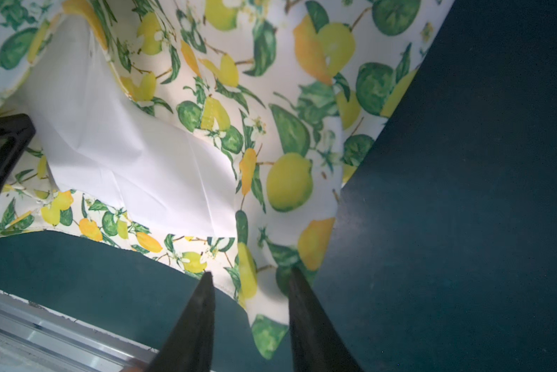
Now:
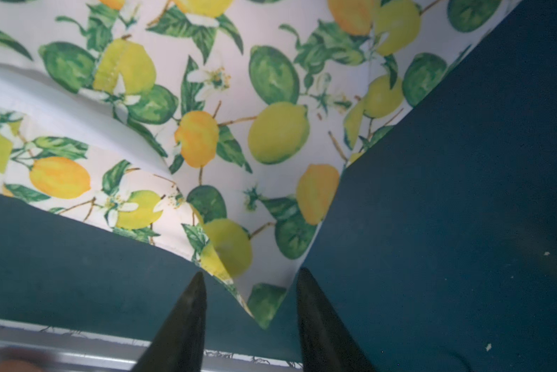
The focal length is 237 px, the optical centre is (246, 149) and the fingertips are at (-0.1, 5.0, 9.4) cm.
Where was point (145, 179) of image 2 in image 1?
[186, 244]
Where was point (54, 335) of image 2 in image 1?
[155, 354]
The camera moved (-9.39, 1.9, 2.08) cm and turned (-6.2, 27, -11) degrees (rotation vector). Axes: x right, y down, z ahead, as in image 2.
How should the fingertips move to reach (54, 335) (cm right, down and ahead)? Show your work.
Same point in image 1: (155, 354)
Lens distortion: small
Corrected for the turn = (155, 354) rotated by (6.2, -27, 11) degrees = (-52, 347)
Shift in x = -52 - 54 = -106 px
Pixels from centre = -52 - 246 = -298 px
Depth = (focal length * move right - pixels from centre * move ahead) / shift = (237 * (-9.39) - (-298) * 2.08) / (-106) = (-2225.43 - (-619.84)) / (-106) = -1605.59 / (-106) = 15.1 cm
Right of the camera ~ -12.2 cm
Down from the camera ~ 11.1 cm
Offset = (right, down, depth) - fingertips = (-12.2, 11.1, 15.1) - (-0.1, 5.0, 9.4) = (-12.1, 6.1, 5.7) cm
Would closing now pinch that exact spot? no
